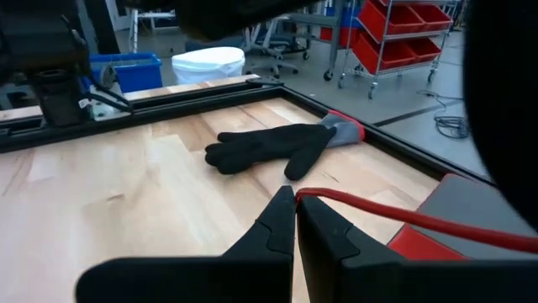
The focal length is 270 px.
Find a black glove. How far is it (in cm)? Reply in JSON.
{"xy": [296, 142], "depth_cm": 36.3}
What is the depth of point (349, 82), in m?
3.232
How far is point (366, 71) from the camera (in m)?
2.886
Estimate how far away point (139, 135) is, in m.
0.404
